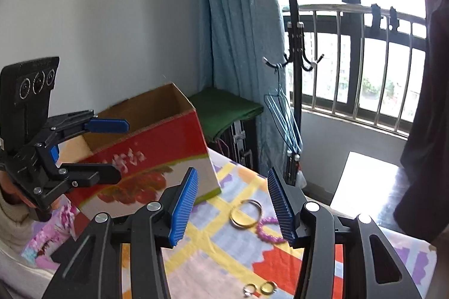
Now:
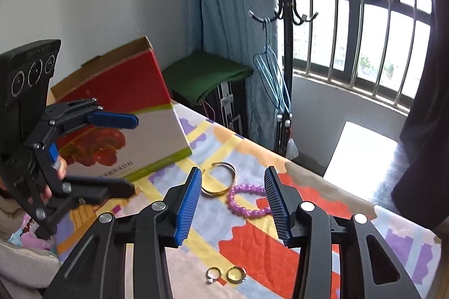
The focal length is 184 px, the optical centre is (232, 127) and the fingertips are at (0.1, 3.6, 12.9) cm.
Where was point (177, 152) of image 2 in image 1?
[209, 192]
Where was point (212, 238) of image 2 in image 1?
[246, 261]
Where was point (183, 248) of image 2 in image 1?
[222, 271]
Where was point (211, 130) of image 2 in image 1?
[236, 171]
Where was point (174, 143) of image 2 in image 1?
[207, 184]
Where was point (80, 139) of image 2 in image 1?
[124, 182]
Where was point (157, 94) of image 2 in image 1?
[196, 144]
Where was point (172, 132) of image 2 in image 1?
[206, 175]
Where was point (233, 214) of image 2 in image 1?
[262, 241]
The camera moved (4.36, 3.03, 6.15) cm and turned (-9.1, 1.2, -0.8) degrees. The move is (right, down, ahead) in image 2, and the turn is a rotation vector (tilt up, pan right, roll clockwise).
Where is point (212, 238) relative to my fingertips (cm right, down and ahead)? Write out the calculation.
Match in image 1: (246, 261)
Lens distortion: too large to triangulate
Estimated depth ≈ 22.3 cm
Right of the camera ≈ -2.8 cm
Down from the camera ≈ 15.4 cm
Offset = (right, down, depth) - fingertips = (-2.8, 15.4, 22.3) - (0.1, 3.6, 12.9) = (-2.9, 11.8, 9.4) cm
Is that point where the fingertips would close? no
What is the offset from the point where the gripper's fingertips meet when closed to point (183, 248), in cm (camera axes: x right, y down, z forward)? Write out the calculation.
Match in image 1: (222, 271)
Lens distortion: too large to triangulate
Estimated depth ≈ 21.3 cm
Right of the camera ≈ -6.8 cm
Down from the camera ≈ 17.2 cm
Offset = (right, down, depth) - fingertips = (-6.8, 17.2, 21.3) - (0.1, 3.6, 12.9) = (-6.9, 13.6, 8.4) cm
Is that point where the fingertips would close? no
